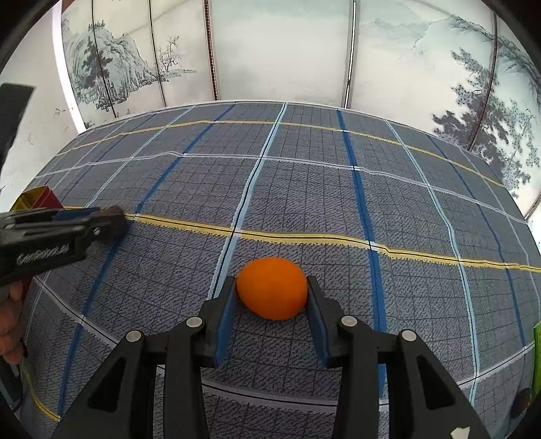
the camera and the spot at (x=332, y=363) more than 3.7 in apart? Answer yes or no.

No.

the camera and the orange fruit near (x=272, y=288) more than 8.3 in apart? Answer yes or no.

No.

the camera and the spot at (x=284, y=331) more than 9 in apart? Answer yes or no.

No.

the camera and the spot at (x=231, y=231) more than 3 in apart? Answer yes or no.

Yes.

the camera and the spot at (x=370, y=205) more than 9 in apart? Answer yes or no.

No.

